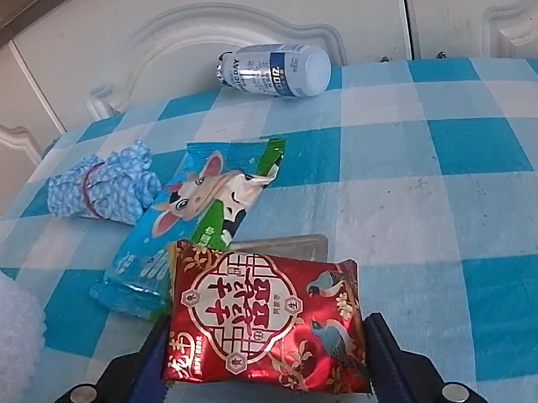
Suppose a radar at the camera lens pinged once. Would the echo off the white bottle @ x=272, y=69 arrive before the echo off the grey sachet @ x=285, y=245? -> no
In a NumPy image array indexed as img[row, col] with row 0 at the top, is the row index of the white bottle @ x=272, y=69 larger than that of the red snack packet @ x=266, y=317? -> no
